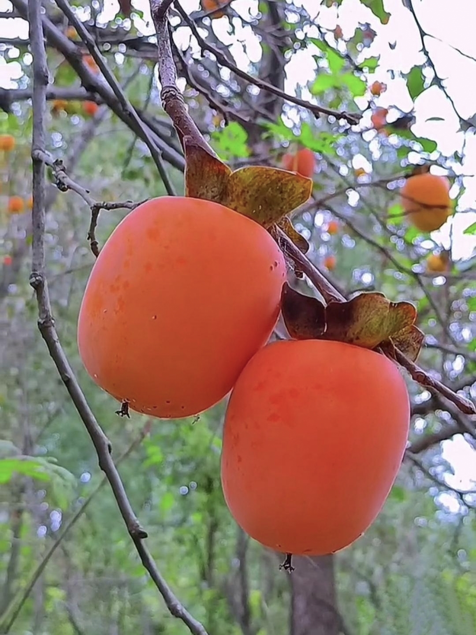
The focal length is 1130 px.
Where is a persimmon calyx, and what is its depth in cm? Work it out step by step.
Location: (353, 320)
Opposite edges: (281, 309), (422, 333)
Apparent size = √((422 - 281)² + (333 - 309)²) = 143 px
Physical size ≈ 4.3 cm
Distance from the camera = focal length × physical size / apparent size = 1130 × 4.3 / 143 = 34.0 cm
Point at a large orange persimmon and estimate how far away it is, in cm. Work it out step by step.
Location: (178, 304)
Opposite edges: (119, 400), (235, 213)
Apparent size = √((235 - 119)² + (400 - 213)²) = 220 px
Physical size ≈ 6.3 cm
Distance from the camera = focal length × physical size / apparent size = 1130 × 6.3 / 220 = 32.4 cm
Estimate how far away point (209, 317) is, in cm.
32.2
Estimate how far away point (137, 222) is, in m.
0.333
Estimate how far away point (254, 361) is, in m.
0.332
